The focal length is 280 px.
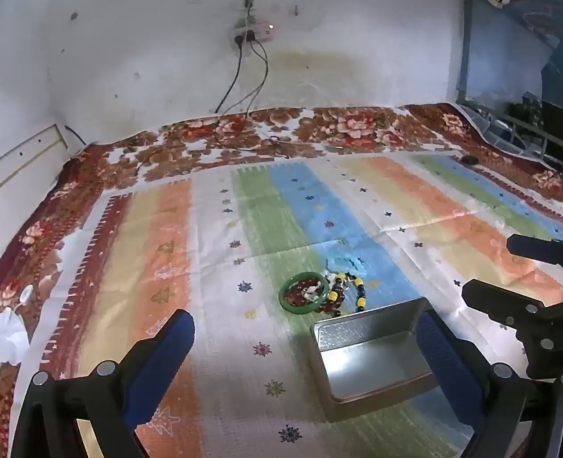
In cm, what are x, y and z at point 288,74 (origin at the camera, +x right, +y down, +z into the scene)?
(2.0, -69.1, 109.0)

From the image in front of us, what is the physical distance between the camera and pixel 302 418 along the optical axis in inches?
9.35

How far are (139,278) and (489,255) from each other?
0.67m

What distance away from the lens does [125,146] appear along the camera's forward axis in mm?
974

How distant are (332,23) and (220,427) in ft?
4.57

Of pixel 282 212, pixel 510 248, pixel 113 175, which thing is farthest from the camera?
pixel 113 175

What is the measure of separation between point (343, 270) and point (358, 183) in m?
0.35

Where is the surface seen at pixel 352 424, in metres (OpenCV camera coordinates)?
(0.070, 0.204, 0.226)

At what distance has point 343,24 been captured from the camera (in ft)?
3.22

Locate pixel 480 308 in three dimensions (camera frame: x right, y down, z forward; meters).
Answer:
(0.113, 0.045, 0.122)

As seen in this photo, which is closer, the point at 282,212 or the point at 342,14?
the point at 282,212

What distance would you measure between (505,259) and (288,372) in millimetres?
468

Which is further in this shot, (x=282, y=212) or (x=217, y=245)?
(x=282, y=212)

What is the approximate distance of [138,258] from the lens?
47.9 cm

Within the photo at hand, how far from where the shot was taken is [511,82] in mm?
1171

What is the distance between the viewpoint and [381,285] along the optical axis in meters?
0.40

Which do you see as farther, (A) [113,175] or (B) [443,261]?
(A) [113,175]

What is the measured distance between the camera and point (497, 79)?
116.0 cm

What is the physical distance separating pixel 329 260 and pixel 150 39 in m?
1.17

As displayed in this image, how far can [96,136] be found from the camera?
1.04 meters

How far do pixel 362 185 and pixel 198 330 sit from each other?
1.773 feet

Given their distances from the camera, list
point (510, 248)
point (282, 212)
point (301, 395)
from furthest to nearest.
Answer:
point (282, 212)
point (301, 395)
point (510, 248)

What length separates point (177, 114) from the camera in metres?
1.10
